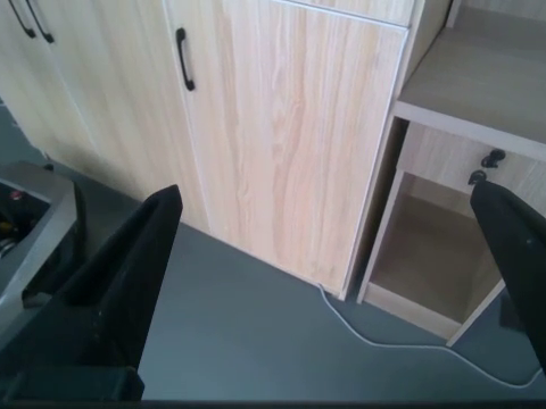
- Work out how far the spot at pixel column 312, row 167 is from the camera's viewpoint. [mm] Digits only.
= 710
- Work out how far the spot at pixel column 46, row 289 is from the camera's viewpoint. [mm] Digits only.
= 903
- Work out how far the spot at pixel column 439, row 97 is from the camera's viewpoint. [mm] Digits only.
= 550
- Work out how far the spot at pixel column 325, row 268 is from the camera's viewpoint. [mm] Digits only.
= 908
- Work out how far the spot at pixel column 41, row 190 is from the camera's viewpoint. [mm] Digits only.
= 965
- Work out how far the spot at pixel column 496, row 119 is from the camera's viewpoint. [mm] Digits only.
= 513
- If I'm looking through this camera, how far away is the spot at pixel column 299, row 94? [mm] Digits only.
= 617
